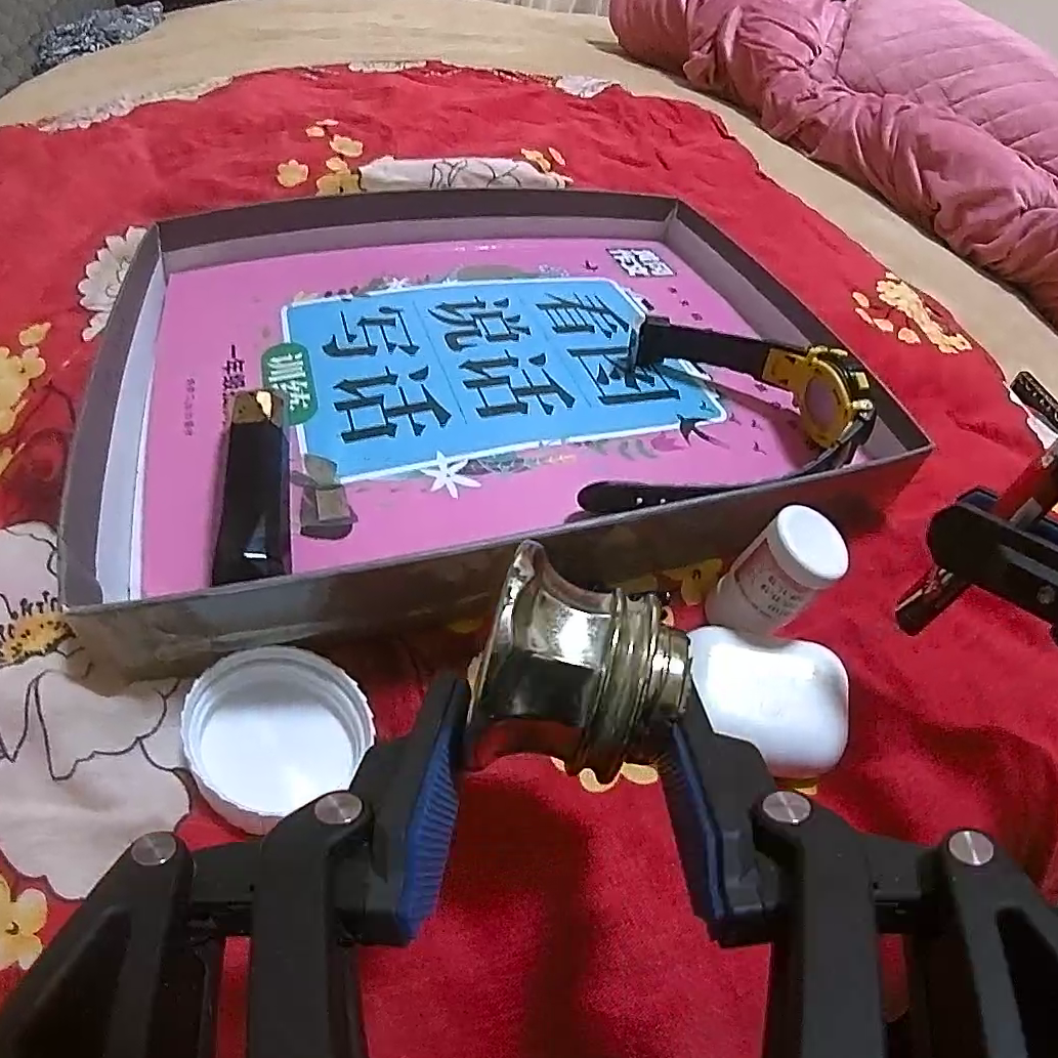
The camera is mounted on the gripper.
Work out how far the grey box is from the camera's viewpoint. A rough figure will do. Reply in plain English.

The distance between the camera and the grey box comes out to 0.18 m.

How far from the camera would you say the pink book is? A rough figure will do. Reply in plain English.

The distance from the camera to the pink book is 0.24 m.

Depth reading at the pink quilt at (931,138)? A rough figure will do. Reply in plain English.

The pink quilt has a depth from the camera of 0.58 m.

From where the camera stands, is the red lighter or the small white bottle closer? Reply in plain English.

Comparing the red lighter and the small white bottle, the smaller distance from the camera belongs to the red lighter.

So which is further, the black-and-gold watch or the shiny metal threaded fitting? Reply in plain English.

For the black-and-gold watch versus the shiny metal threaded fitting, the deeper object is the black-and-gold watch.

